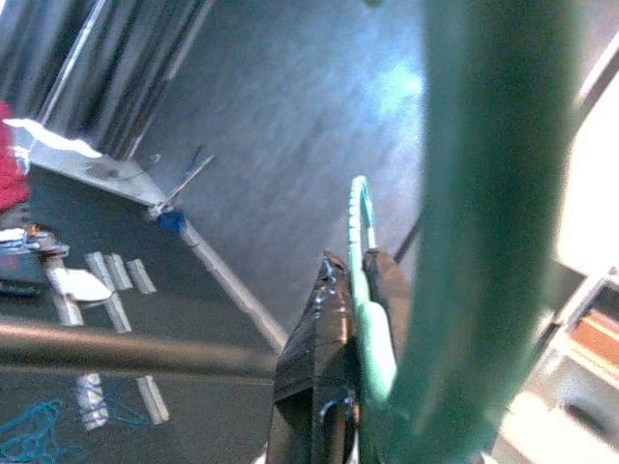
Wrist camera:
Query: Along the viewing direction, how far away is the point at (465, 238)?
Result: 2.6 in
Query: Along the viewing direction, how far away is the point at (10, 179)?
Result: 43.5 in
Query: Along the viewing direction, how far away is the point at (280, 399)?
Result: 2.8 in
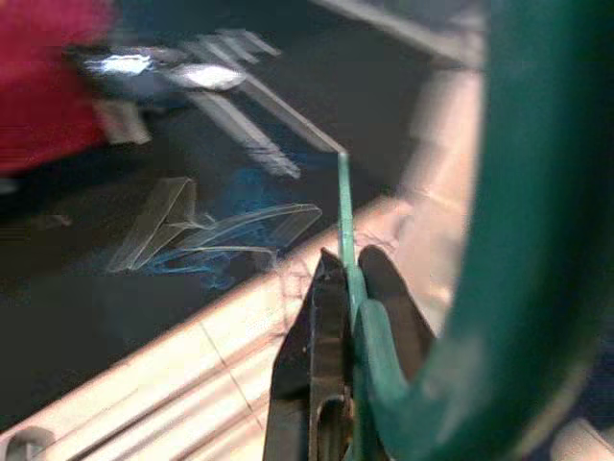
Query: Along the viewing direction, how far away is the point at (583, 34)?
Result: 2.7 in
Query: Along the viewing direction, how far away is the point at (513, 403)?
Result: 3.1 in
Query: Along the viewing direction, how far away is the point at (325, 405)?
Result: 3.3 in
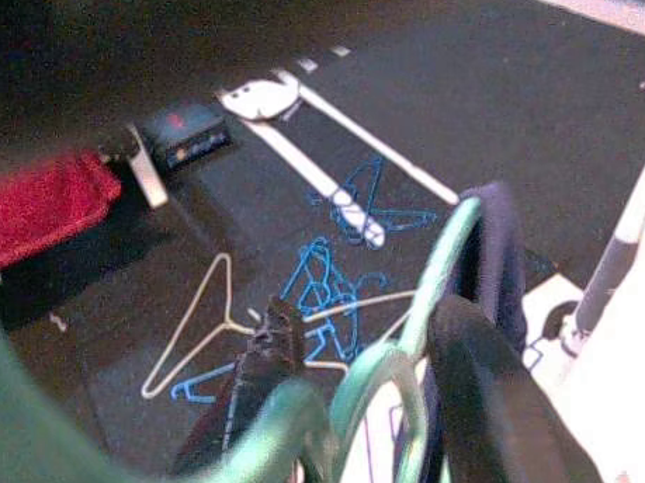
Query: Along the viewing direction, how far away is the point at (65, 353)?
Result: 42.2 in
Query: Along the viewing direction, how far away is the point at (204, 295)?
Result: 44.4 in
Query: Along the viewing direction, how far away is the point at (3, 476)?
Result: 3.6 in
